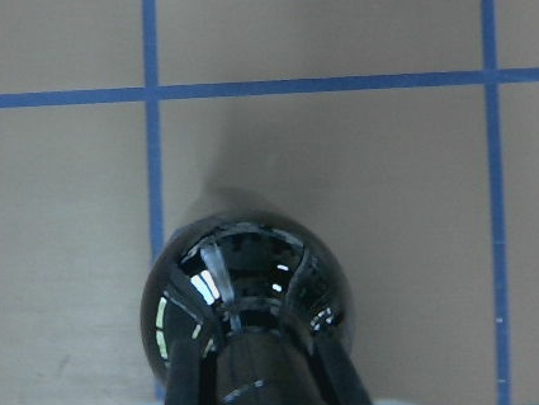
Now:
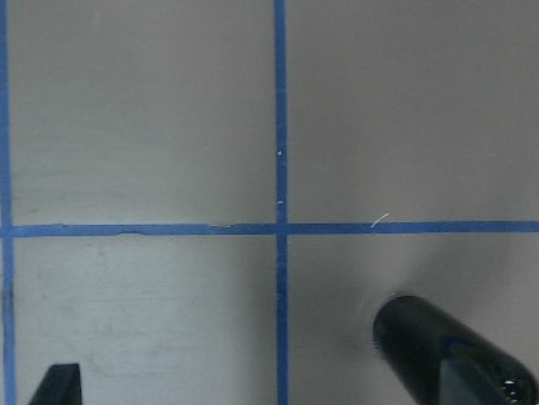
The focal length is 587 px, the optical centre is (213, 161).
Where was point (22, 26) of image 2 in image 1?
[178, 178]
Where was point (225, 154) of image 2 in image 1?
[433, 323]
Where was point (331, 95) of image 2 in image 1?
out of view
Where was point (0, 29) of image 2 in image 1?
[152, 183]
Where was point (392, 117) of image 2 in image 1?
out of view
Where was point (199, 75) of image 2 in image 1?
[397, 228]
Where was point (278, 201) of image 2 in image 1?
[501, 378]
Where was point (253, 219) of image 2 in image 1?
[470, 401]
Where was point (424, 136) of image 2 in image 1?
out of view
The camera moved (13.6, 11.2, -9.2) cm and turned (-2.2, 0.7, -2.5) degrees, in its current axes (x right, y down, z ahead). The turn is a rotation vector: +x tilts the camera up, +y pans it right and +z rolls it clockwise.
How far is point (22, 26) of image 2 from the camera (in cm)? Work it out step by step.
In image 1: (178, 178)
Lens distortion: small
Without the rotation = (178, 178) rotated by (2.2, -0.7, 2.5) degrees = (171, 154)
Disparity in x = 171 − 22 = 149 px
Pixels from centre = 171 − 213 = -42 px
Depth = (focal length × move right − pixels from centre × move ahead) ÷ disparity = (587 × 13.6 − (-42) × (-9.2)) ÷ 149 = (7983.2 − 386.4) ÷ 149 = 7596.8 ÷ 149 = 51.0 cm
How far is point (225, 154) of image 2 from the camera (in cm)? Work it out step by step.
In image 1: (433, 323)
Lens distortion: small
Without the rotation = (433, 323) rotated by (2.2, -0.7, 2.5) degrees = (416, 307)
Disparity in x = 416 − 225 = 191 px
Pixels from centre = 416 − 213 = 203 px
Depth = (focal length × move right − pixels from centre × move ahead) ÷ disparity = (587 × 13.6 − 203 × (-9.2)) ÷ 191 = (7983.2 − (-1867.6)) ÷ 191 = 9850.8 ÷ 191 = 51.6 cm
